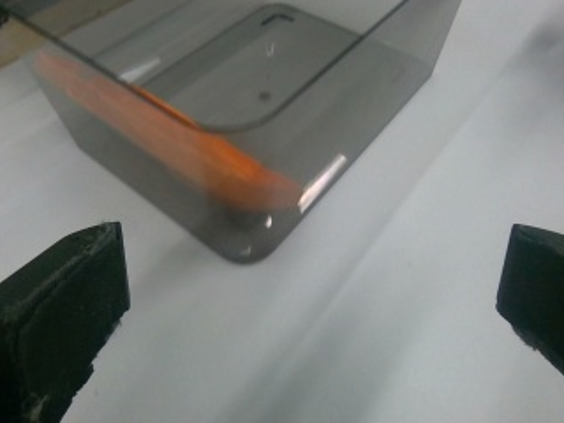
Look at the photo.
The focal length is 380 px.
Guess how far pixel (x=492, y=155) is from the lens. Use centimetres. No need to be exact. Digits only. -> 25
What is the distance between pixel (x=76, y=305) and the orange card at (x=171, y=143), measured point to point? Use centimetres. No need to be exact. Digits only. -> 9
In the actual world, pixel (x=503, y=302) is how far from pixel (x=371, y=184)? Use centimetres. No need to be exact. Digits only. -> 15
